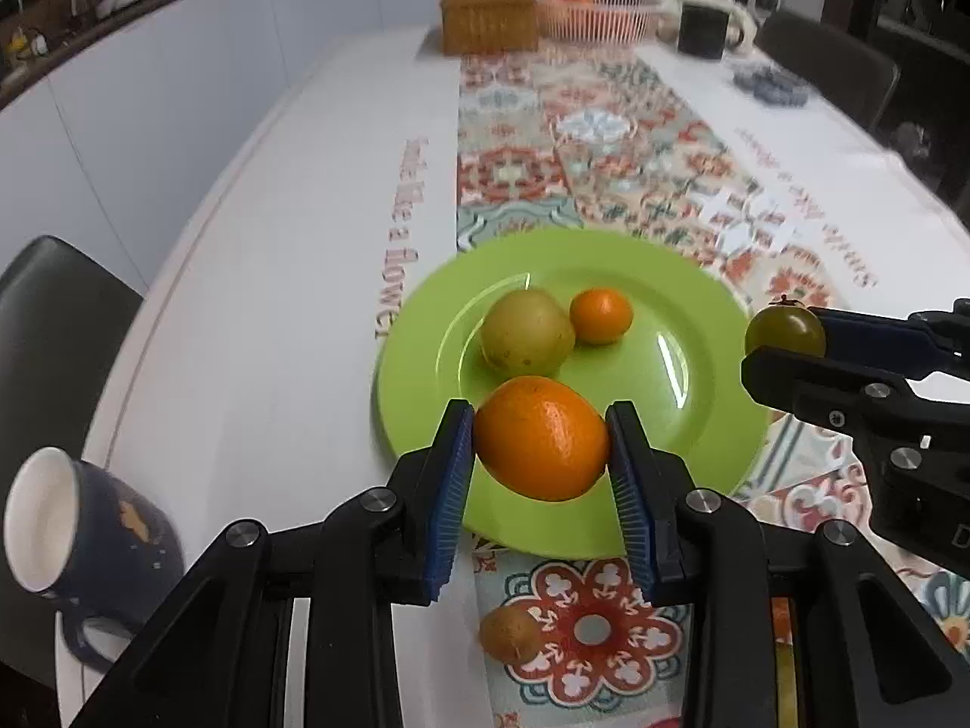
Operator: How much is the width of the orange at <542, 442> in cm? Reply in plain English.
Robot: About 3.3 centimeters across.
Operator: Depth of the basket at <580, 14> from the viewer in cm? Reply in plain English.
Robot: 70.6 centimeters.
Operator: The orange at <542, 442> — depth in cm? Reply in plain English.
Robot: Estimated at 10.3 centimeters.
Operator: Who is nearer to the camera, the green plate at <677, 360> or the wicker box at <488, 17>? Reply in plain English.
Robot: The green plate, it seems.
